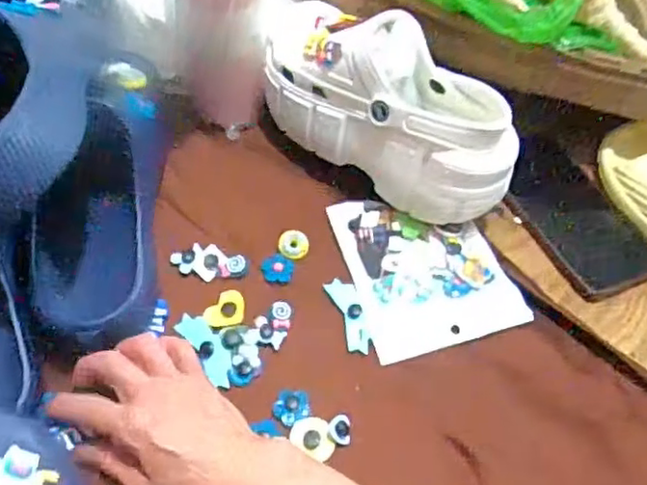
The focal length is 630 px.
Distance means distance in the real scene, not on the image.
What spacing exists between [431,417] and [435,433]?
0.42 inches

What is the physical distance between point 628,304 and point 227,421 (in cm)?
31.4

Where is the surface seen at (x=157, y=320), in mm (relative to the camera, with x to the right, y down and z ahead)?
(-120, 57, 456)

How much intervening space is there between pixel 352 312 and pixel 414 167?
0.386 ft

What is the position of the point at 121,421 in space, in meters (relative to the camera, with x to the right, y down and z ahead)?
(-0.120, 0.107, 0.372)

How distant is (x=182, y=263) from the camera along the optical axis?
1.601ft

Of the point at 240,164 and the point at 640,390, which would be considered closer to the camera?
the point at 640,390

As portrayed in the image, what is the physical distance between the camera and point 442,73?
50.3cm

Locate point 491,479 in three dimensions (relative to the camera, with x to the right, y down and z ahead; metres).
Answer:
(0.108, 0.153, 0.409)

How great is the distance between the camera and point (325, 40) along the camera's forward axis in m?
0.499

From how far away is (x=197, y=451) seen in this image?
1.199 ft

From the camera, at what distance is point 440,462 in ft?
1.372

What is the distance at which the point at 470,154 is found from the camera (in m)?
0.450

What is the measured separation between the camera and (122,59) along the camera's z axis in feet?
1.811

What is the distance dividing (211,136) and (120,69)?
0.095 m

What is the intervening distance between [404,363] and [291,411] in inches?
3.52

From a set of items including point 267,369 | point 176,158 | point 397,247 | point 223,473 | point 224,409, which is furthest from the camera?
point 176,158

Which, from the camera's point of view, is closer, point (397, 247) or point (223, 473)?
point (223, 473)

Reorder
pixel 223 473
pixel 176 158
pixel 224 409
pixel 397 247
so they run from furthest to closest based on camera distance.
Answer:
pixel 176 158 > pixel 397 247 > pixel 224 409 > pixel 223 473

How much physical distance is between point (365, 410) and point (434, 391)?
4.9cm

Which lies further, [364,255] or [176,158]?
[176,158]

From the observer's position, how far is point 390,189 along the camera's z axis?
498mm

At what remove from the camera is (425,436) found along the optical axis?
42.6 centimetres
